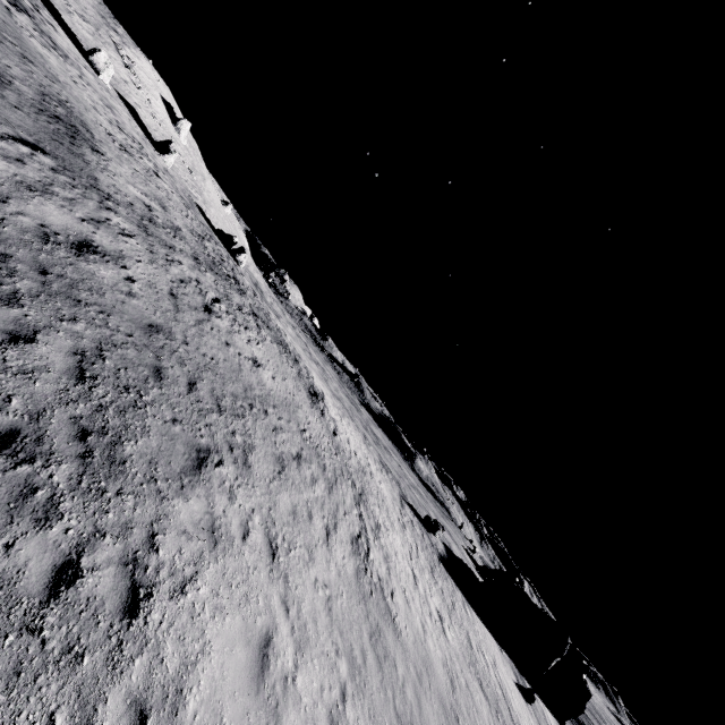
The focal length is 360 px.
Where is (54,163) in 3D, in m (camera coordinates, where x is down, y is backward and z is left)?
(-5.90, -10.76, 9.13)

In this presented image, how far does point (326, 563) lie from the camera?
11602 millimetres

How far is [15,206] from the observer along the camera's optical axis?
27.1 ft

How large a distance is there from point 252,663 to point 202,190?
67847 millimetres

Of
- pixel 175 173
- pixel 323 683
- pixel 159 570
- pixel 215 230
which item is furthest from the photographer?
pixel 215 230

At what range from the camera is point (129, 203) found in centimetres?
1448

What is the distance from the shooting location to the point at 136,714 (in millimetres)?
4531

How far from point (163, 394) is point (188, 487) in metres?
2.46

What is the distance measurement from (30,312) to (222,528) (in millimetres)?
5636

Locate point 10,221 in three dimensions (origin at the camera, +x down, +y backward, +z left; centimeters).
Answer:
(-306, -787, 763)

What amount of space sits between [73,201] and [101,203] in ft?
4.79

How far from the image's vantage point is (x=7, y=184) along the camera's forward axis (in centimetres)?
846

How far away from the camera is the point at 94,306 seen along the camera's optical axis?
8508 millimetres

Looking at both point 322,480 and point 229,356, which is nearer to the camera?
point 229,356

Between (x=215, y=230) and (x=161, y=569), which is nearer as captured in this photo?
(x=161, y=569)

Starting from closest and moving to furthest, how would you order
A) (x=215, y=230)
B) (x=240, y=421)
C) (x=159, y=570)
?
(x=159, y=570) → (x=240, y=421) → (x=215, y=230)

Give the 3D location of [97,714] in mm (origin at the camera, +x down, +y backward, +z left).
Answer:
(4067, -4191, 3058)

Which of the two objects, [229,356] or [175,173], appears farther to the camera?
[175,173]

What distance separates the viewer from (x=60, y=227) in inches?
364

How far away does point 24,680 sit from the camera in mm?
3811

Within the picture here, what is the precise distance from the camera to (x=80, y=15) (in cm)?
4156

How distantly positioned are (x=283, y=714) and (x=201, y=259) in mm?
19051

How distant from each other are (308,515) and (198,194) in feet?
189
